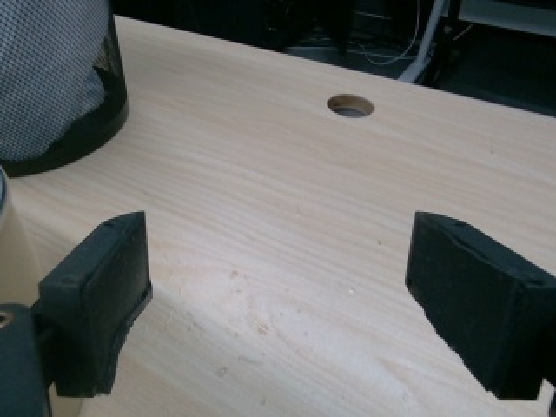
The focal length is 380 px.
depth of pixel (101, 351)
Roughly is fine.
7 centimetres
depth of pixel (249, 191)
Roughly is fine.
31 centimetres
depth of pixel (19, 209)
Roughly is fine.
28 centimetres
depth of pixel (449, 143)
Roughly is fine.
37 centimetres
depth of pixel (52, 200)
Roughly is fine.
28 centimetres
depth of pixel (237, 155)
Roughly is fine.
34 centimetres
